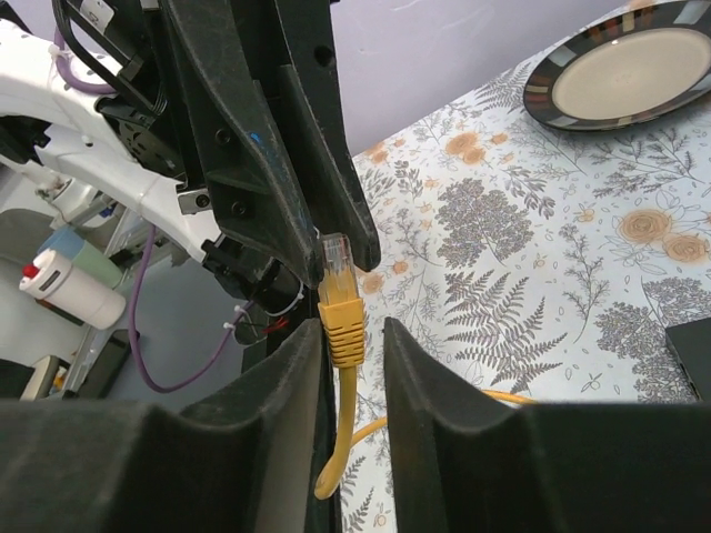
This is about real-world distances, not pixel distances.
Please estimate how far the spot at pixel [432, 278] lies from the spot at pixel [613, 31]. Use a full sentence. The distance of the spot at pixel [432, 278] from the spot at pixel [613, 31] is about 15.7 in.
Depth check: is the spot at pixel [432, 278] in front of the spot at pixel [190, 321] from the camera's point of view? Yes
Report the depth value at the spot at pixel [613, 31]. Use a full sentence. The range from the camera to the spot at pixel [613, 31] is 21.5 in.
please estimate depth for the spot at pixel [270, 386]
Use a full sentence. The picture puts the spot at pixel [270, 386] at a depth of 3.4 in.
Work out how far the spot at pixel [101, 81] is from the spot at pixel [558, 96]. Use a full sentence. The distance separating the spot at pixel [101, 81] and the spot at pixel [558, 96] is roughly 19.5 in.
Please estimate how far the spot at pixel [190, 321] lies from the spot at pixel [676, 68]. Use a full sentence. A string stretched from the spot at pixel [190, 321] to the spot at pixel [676, 68] would measure 28.5 in.
